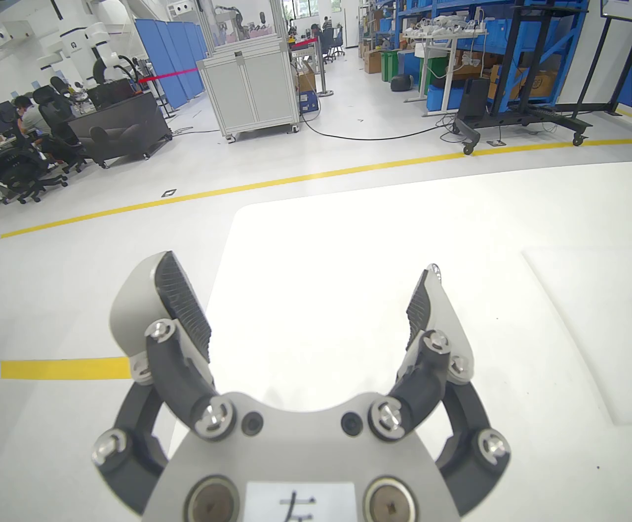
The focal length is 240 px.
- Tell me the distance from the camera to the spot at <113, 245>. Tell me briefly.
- 1.65 m from the camera.
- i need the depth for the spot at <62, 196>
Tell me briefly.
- About 2.56 m.
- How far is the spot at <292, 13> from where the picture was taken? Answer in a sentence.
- The spot at <292, 13> sits about 5.11 m away.
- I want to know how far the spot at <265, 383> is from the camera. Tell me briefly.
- Roughly 0.23 m.
